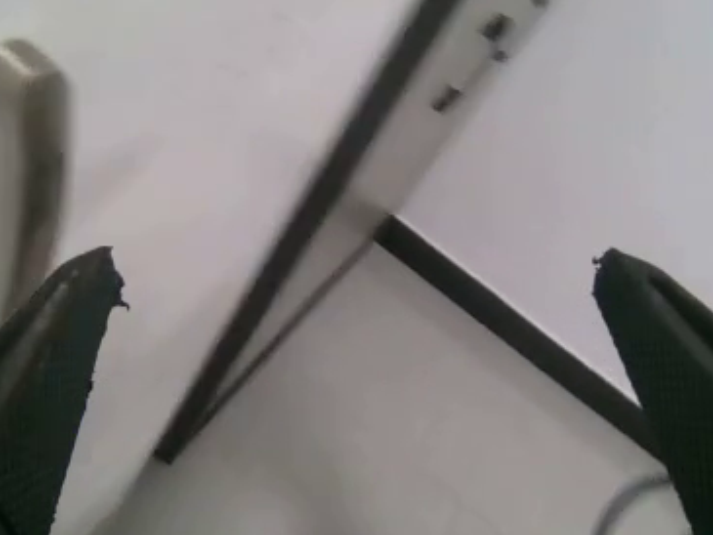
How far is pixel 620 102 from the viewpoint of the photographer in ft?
2.690

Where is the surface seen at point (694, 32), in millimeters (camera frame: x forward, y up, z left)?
(760, 267, -383)

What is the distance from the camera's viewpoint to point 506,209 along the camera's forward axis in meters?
0.965

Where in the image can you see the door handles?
[22,149]

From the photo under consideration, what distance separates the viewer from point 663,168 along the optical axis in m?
0.837

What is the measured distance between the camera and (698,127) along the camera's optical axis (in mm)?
802

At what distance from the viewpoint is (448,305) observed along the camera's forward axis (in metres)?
1.103

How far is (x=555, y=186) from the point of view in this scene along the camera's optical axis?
0.909m

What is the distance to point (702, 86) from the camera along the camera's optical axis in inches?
30.79

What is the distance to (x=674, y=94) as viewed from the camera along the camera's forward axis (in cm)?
79.5

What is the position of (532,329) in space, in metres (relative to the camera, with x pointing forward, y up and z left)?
(1.043, -0.100, -0.280)
